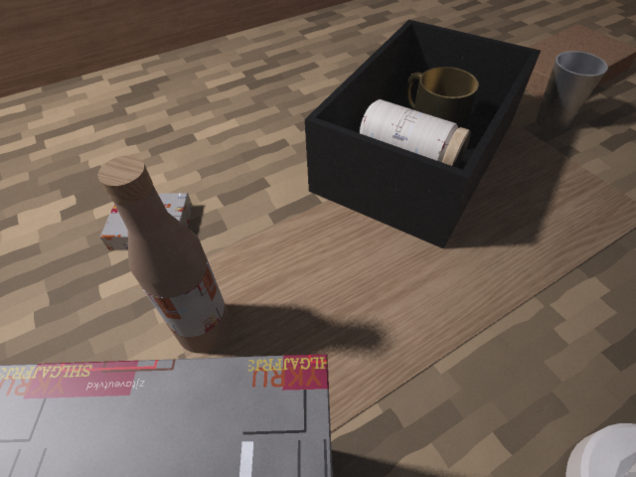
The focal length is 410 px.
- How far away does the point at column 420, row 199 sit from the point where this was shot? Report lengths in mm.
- 477 mm
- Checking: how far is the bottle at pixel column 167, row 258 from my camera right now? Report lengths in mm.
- 320 mm
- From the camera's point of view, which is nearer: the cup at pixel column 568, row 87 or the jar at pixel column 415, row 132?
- The jar
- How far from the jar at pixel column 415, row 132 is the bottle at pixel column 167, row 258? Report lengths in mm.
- 325 mm
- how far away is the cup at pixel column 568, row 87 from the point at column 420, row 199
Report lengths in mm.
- 320 mm
